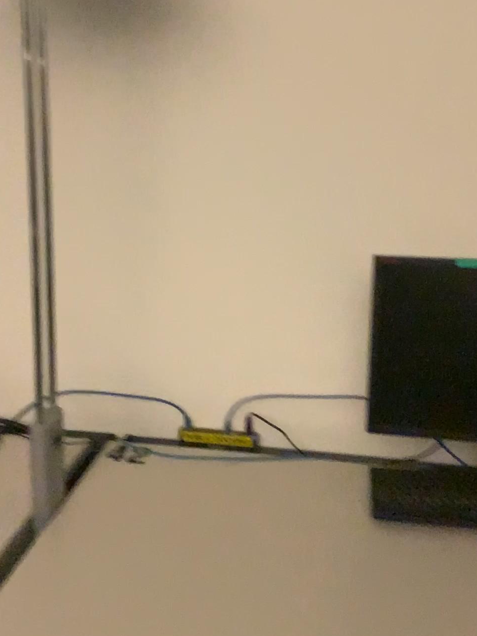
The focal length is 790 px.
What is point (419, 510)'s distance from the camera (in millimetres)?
1562

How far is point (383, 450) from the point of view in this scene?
6.13 feet

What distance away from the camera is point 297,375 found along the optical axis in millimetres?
1915

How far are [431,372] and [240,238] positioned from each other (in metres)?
0.54

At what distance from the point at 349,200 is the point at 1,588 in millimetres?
1043

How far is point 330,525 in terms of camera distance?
154 cm

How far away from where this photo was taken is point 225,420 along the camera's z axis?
197 cm

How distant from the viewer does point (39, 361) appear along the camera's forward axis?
1.65 m

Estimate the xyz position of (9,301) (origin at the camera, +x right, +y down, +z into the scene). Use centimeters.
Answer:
(-57, -4, 199)

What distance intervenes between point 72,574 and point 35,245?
829mm

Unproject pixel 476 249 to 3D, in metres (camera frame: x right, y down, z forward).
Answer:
(0.53, -0.15, 1.75)

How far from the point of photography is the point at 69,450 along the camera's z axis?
188cm

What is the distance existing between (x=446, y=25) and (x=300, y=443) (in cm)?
101

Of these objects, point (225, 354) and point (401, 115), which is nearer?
point (401, 115)

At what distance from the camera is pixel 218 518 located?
1.56m

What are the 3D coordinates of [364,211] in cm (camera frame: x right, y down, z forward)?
(28, -24, 178)

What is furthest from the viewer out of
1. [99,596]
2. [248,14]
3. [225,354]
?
[225,354]

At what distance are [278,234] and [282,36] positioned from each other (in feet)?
1.45

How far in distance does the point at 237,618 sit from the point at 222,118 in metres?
1.04

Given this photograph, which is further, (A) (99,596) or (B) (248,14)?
(B) (248,14)

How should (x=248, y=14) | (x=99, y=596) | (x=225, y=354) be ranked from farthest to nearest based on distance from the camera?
(x=225, y=354) > (x=248, y=14) > (x=99, y=596)

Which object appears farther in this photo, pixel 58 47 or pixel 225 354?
pixel 225 354

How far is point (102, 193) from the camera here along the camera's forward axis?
186 cm
